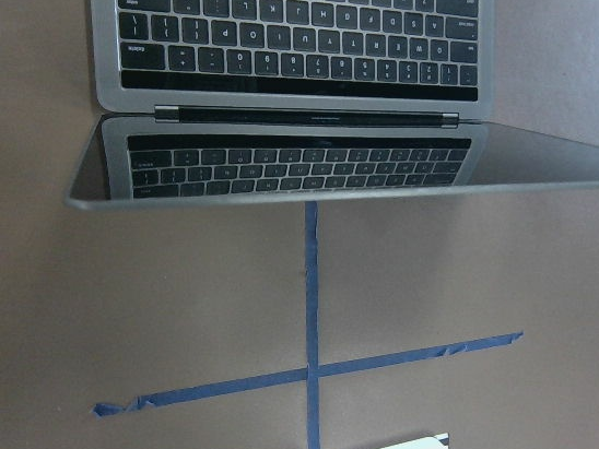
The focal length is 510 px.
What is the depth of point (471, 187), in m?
0.196
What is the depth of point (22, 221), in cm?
32.0
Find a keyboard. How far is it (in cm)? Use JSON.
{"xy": [297, 26], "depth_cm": 36.5}
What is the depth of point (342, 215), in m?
0.404
